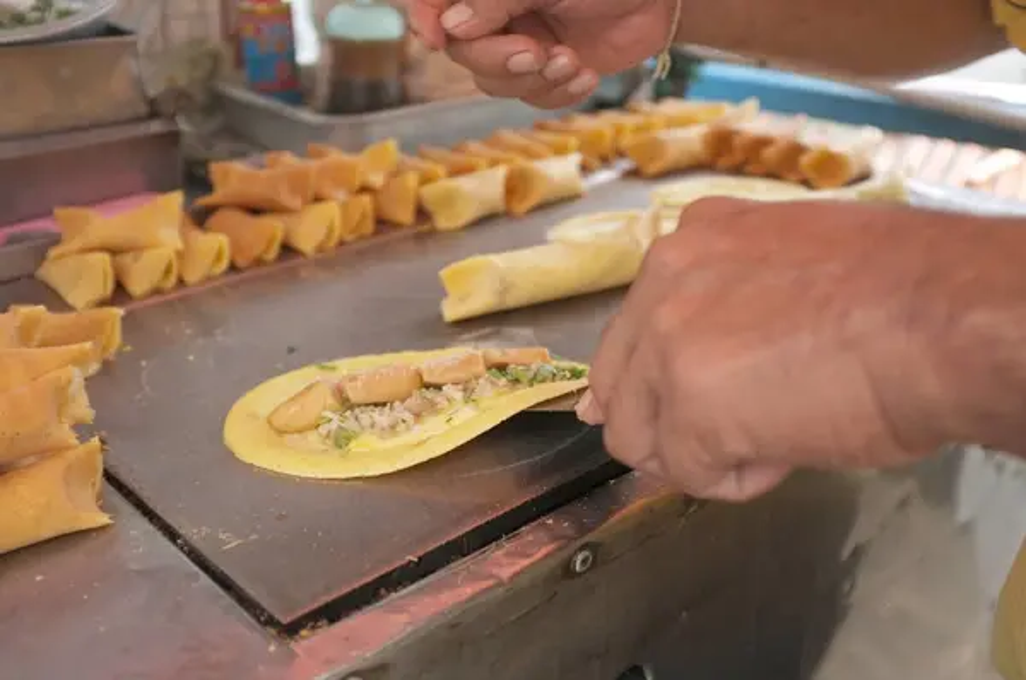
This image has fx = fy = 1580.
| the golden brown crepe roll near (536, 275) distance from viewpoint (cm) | 72.4 |
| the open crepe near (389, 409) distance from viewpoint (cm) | 62.3 |
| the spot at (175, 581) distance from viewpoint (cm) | 53.9 |
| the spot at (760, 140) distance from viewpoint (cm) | 92.3 |
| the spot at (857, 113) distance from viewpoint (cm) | 94.7 |
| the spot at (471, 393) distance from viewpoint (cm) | 63.1 |
